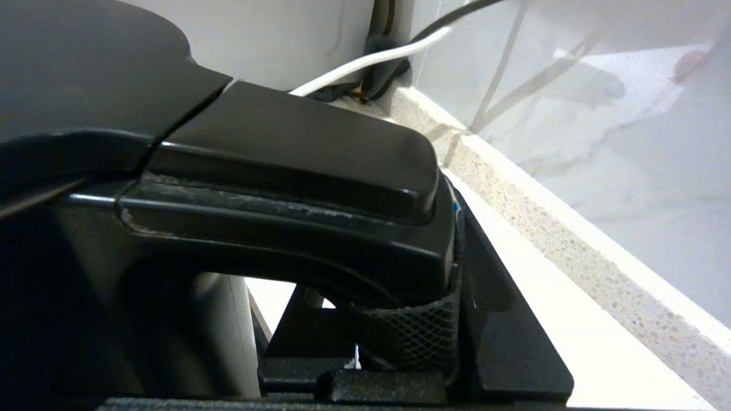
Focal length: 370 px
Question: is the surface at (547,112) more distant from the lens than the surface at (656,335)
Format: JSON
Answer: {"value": true}

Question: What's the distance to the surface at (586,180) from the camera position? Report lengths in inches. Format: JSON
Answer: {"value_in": 12.4}

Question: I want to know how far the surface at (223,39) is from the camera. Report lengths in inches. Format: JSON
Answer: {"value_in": 13.9}

